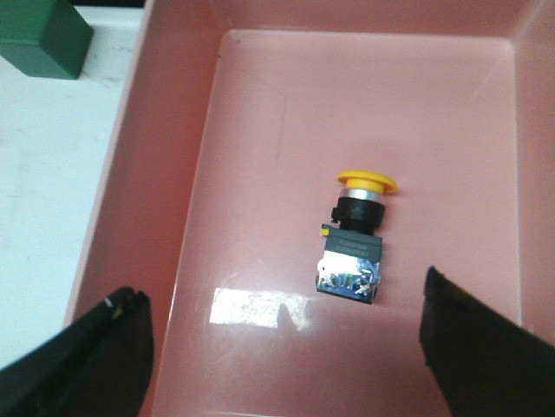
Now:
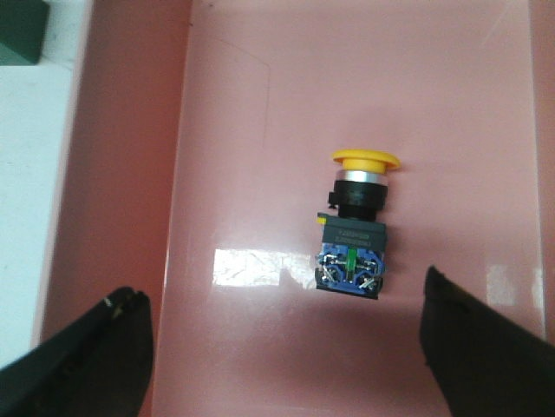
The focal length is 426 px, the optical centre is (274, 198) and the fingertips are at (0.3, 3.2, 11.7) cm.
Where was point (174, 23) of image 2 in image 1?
[206, 54]
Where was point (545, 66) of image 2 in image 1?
[527, 118]
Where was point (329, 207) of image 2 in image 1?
[332, 221]
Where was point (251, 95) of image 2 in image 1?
[268, 120]
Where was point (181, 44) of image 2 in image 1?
[210, 72]
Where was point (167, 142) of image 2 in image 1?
[190, 156]
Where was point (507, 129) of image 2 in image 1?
[493, 169]
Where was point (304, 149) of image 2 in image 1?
[313, 170]
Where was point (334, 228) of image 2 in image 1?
[335, 238]
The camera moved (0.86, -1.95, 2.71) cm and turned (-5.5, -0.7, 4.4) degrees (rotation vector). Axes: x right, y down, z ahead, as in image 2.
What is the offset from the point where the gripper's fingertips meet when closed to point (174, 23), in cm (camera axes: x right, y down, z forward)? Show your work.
Match in image 1: (206, 54)
Lens distortion: small
With the camera's turn undone = (206, 54) rotated by (5.5, 0.7, -4.4) degrees = (196, 13)
Disparity in x = 196 - 174 = 22 px
Pixels from centre = 196 - 274 = -78 px
Depth = (focal length * move right - pixels from centre * move ahead) / disparity = (426 * 0.86 - (-78) * 2.71) / 22 = (366.36 - (-211.38)) / 22 = 577.74 / 22 = 26.3 cm
Right of the camera: about -6.1 cm
Down from the camera: about -10.6 cm
Offset = (right, down, depth) - fingertips = (-6.1, -10.6, 26.3) - (0.3, 3.2, 11.7) = (-6.4, -13.8, 14.6) cm
Would closing now pinch that exact spot? no
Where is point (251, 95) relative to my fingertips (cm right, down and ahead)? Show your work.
Match in image 1: (268, 120)
Lens distortion: small
With the camera's turn undone = (268, 120) rotated by (5.5, 0.7, -4.4) degrees = (265, 77)
Disparity in y = 77 - 95 = -18 px
Pixels from centre = 77 - 198 = -121 px
Depth = (focal length * move down - pixels from centre * move ahead) / disparity = (426 * (-1.95) - (-121) * 2.71) / (-18) = (-830.7 - (-327.91)) / (-18) = -502.79 / (-18) = 27.9 cm
Right of the camera = (x - centre x) * depth / focal length = (251 - 274) * 27.9 / 426 = -1.5 cm
Down from the camera = (y - centre y) * depth / focal length = (95 - 198) * 27.9 / 426 = -6.7 cm
Offset = (right, down, depth) - fingertips = (-1.5, -6.7, 27.9) - (0.3, 3.2, 11.7) = (-1.8, -9.9, 16.2) cm
Would closing now pinch that exact spot? no
